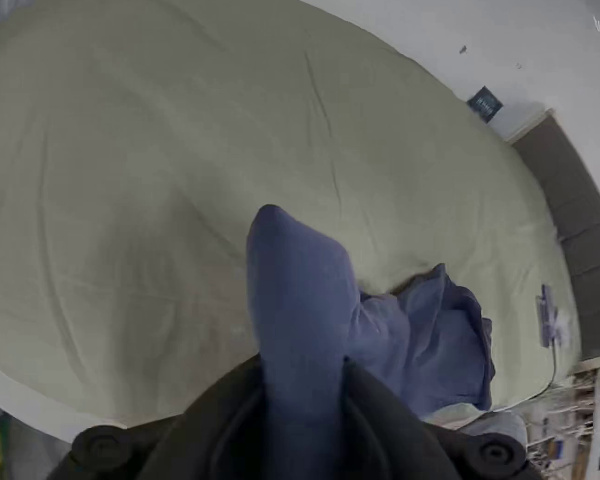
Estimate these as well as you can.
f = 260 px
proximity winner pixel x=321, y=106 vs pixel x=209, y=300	Pixel x=209, y=300.
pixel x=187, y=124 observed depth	261mm.
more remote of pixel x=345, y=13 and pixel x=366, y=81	Pixel x=345, y=13.
